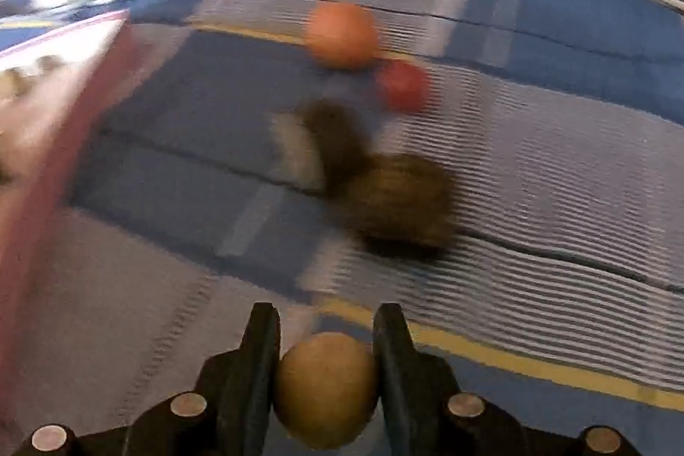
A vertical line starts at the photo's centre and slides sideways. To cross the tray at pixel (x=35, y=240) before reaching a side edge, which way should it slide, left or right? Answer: left
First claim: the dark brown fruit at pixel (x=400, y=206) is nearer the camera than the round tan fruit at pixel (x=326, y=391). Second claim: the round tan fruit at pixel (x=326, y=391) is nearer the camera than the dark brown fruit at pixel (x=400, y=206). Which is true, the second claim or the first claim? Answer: the second claim
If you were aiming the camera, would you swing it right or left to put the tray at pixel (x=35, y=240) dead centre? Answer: left
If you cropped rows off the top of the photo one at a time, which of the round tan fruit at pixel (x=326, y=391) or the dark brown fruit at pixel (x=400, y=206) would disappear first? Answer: the dark brown fruit
